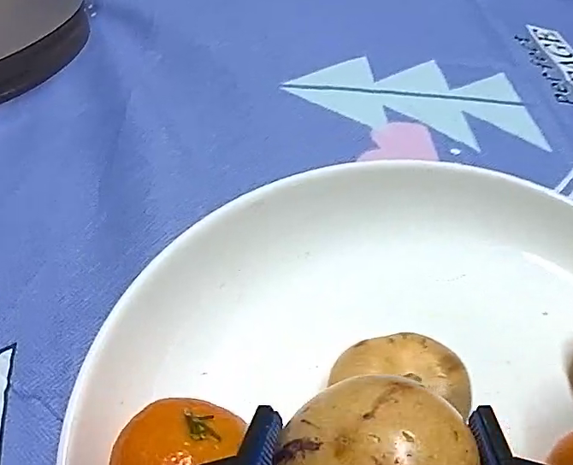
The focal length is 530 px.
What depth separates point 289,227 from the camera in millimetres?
200

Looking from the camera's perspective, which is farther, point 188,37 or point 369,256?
point 188,37

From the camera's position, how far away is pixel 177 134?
27.7 centimetres

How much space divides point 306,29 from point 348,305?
0.24m

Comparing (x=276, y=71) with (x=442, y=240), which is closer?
(x=442, y=240)

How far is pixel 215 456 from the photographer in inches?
4.74

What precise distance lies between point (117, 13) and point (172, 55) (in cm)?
9.1

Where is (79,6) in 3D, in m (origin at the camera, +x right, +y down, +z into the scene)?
(-0.154, -0.163, 0.335)

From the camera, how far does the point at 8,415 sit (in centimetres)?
17.1

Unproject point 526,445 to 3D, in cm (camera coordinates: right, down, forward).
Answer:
(8.4, 7.6, 16.1)

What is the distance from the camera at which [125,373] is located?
0.15 m

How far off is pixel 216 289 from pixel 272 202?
39 millimetres

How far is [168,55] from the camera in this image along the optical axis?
0.33 m

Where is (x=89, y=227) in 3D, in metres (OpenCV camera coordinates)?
(-0.092, -0.004, 0.233)

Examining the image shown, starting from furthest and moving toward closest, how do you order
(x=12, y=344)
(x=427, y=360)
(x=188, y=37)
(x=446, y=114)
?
(x=188, y=37)
(x=446, y=114)
(x=12, y=344)
(x=427, y=360)

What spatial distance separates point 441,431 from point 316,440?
0.078 feet

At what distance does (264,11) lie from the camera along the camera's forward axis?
0.38 metres

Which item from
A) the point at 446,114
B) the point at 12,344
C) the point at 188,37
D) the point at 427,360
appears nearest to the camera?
the point at 427,360

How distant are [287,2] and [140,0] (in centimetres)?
11.9

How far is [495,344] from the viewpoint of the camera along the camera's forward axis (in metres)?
0.19

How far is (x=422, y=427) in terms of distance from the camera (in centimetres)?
9.0

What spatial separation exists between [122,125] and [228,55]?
9.1cm

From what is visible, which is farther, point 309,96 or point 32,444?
point 309,96
